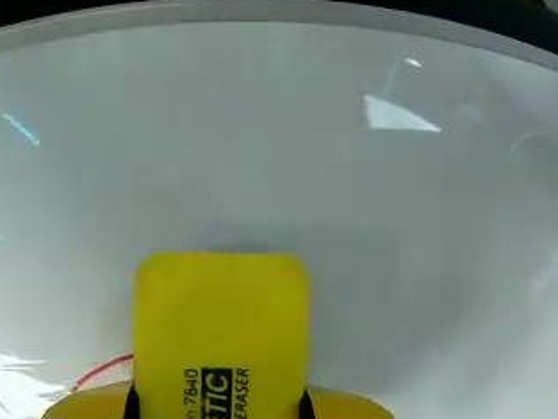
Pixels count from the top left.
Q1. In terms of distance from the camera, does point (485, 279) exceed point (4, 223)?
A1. yes

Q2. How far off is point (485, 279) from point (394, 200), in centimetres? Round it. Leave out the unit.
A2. 6

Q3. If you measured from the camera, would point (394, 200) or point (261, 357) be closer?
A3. point (261, 357)

